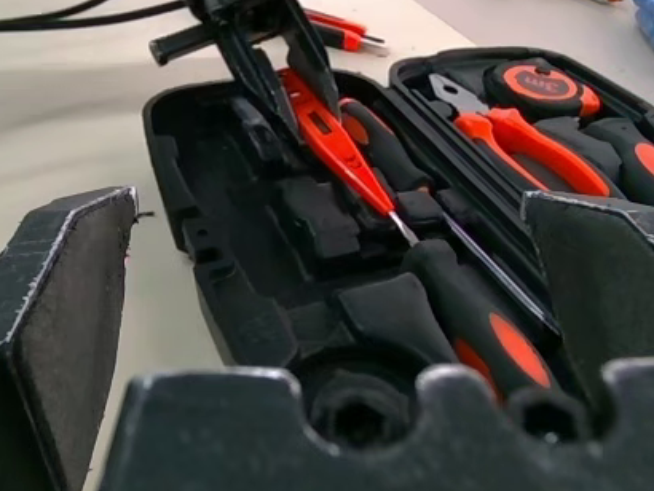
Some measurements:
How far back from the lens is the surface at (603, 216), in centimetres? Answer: About 8.1 centimetres.
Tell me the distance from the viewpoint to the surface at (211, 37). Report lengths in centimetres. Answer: Estimated at 31.1 centimetres.
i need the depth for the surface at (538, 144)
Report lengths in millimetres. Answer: About 331 millimetres.
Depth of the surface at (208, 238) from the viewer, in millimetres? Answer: Approximately 252 millimetres.
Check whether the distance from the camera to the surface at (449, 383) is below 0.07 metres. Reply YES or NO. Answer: YES
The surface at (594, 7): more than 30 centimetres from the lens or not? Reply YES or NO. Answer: YES
